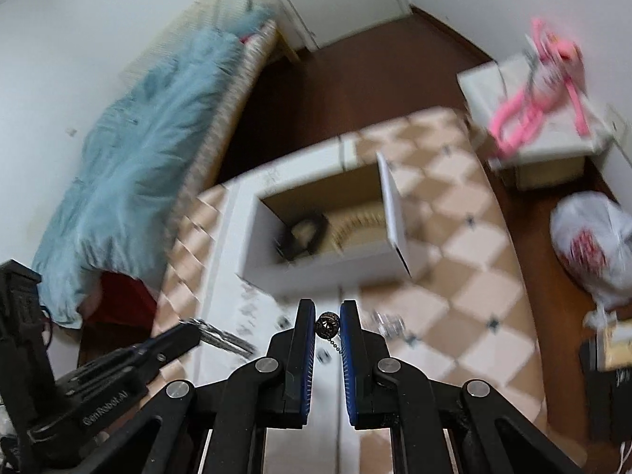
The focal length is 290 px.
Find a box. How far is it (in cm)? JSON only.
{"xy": [371, 255], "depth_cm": 26.8}
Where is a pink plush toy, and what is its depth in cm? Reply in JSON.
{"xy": [544, 87], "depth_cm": 53.5}
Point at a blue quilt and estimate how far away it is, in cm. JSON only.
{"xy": [141, 147], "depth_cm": 69.2}
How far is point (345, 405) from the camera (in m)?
0.259
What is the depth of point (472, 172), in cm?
33.4
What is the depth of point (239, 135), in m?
1.753
